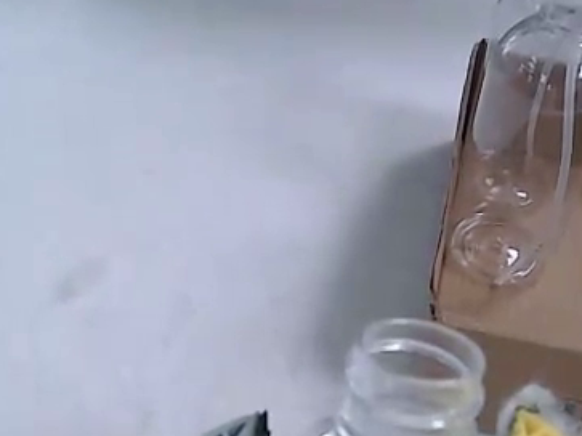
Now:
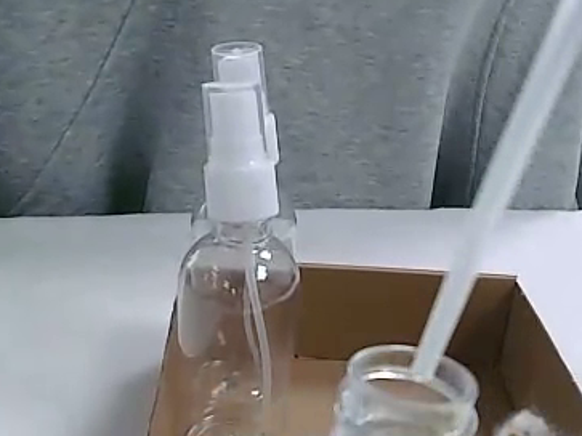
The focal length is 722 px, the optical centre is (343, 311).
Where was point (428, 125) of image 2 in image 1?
out of view
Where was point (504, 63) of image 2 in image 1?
out of view
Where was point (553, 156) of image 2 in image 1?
out of view
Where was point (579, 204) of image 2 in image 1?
out of view
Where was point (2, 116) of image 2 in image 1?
out of view
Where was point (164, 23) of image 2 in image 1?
out of view
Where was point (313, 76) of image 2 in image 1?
out of view
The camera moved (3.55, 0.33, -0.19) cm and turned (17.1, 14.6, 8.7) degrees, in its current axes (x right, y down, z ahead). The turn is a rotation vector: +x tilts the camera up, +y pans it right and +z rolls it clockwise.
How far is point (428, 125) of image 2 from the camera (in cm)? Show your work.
Match in image 1: out of view, so can't triangulate
Estimated depth ≈ 49.8 cm
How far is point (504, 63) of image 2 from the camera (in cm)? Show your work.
Match in image 1: out of view, so can't triangulate
Estimated depth ≈ 49.6 cm
